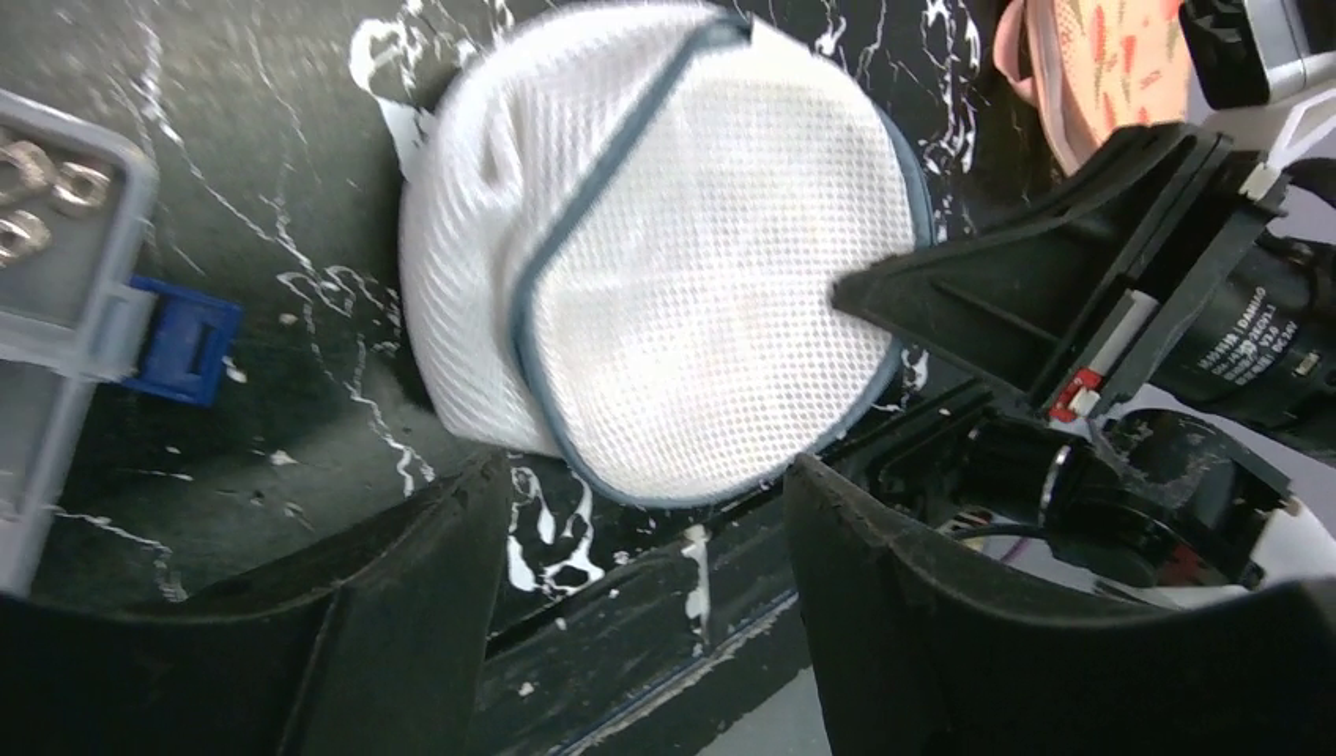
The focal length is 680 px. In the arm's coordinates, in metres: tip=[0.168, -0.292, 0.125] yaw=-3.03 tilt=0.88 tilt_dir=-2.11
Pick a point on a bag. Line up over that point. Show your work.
Bag: pixel (670, 172)
Spot straight below the gripper: (494, 396)
Offset right in the picture ≈ 0.058 m
Offset up in the picture ≈ 0.069 m
Picture right, in the arm's axes = (cos(yaw), sin(yaw)) = (cos(-3.03), sin(-3.03)) = (-0.994, -0.111)
Picture up, in the arm's axes = (-sin(yaw), cos(yaw)) = (0.111, -0.994)
Move = offset right · picture right + offset up · picture up = 0.058 · (-0.994, -0.111) + 0.069 · (0.111, -0.994) = (-0.050, -0.075) m
New position = tip + move = (0.168, -0.292) + (-0.050, -0.075) = (0.118, -0.367) m
Length of the move = √((-0.050)² + (-0.075)²) = 0.090 m
Already lined up (within 0.02 m)? 0.090 ≥ 0.02, so no
